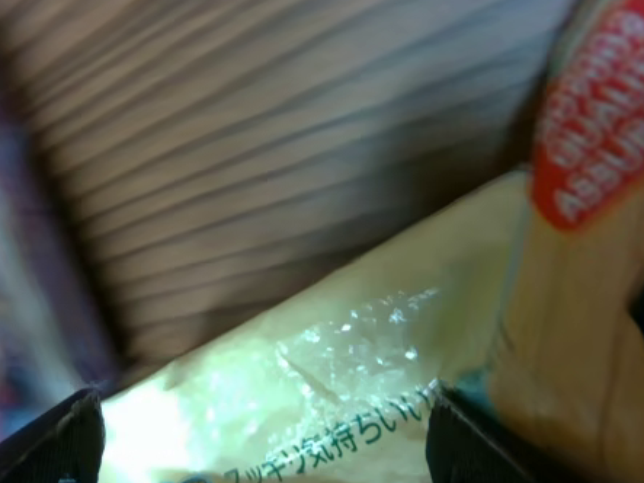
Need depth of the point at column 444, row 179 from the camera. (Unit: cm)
~10.6 centimeters
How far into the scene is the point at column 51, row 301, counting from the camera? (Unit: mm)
~121 millimeters
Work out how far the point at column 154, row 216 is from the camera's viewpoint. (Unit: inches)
~5.1 inches
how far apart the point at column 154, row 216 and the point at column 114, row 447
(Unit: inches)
~2.6 inches
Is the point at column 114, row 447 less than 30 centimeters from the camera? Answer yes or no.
yes
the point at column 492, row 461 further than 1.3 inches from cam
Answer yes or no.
yes
